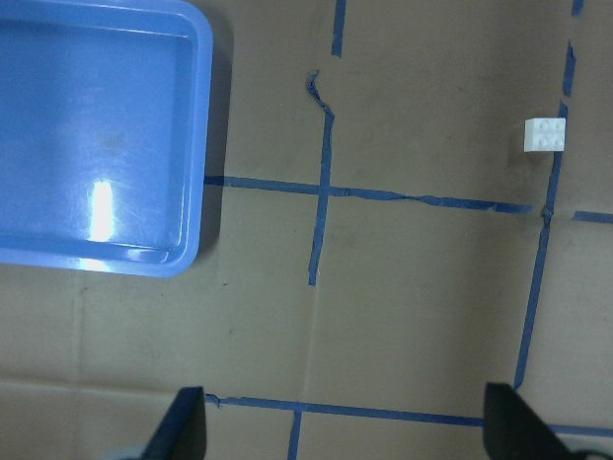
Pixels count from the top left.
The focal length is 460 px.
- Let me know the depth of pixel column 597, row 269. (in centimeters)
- 48.9 cm, roughly.
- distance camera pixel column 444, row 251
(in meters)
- Approximately 0.484 m.
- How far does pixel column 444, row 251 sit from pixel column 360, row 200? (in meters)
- About 0.104 m apart.
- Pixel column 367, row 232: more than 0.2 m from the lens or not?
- yes
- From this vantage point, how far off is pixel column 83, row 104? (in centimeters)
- Depth: 45.9 cm.
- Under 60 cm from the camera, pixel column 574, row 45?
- yes
